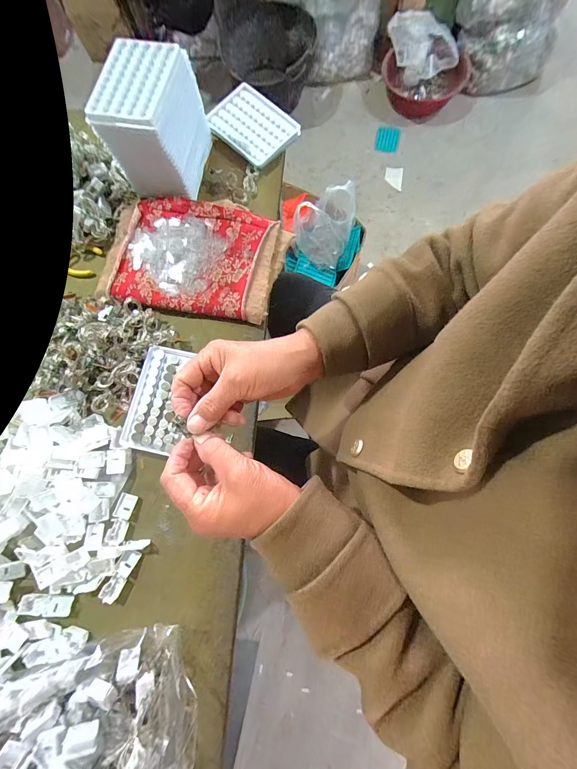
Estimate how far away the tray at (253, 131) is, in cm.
47.6
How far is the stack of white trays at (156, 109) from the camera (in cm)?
41.2
